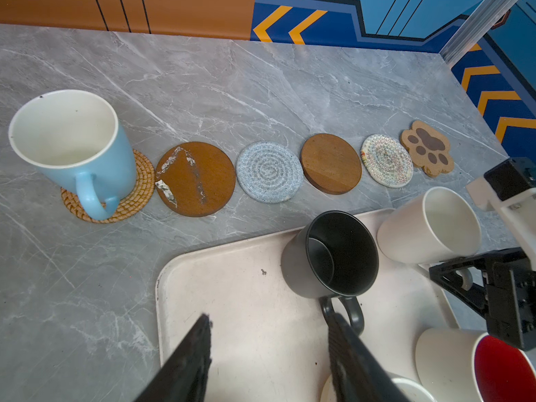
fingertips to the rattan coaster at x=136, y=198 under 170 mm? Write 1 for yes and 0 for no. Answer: 0
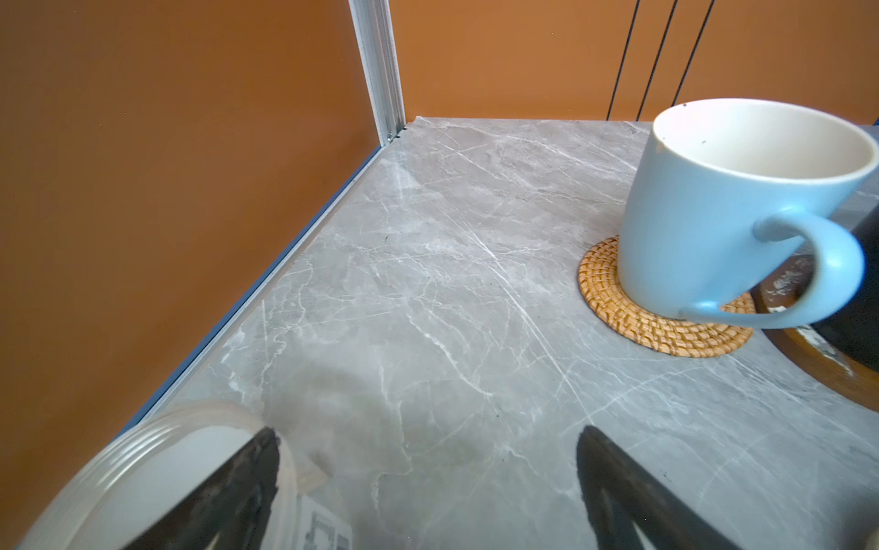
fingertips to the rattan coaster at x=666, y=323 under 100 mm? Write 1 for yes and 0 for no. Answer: 0
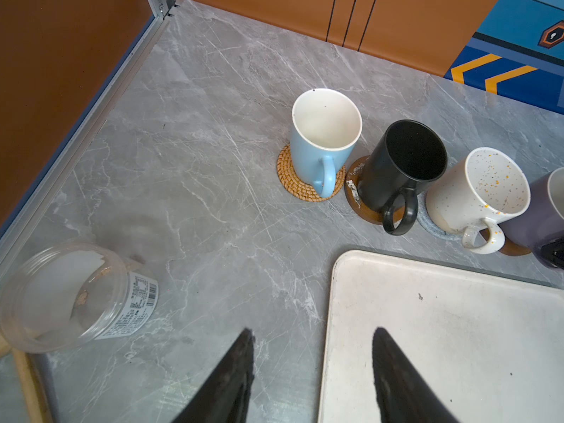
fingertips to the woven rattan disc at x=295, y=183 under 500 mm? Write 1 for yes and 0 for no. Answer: 1
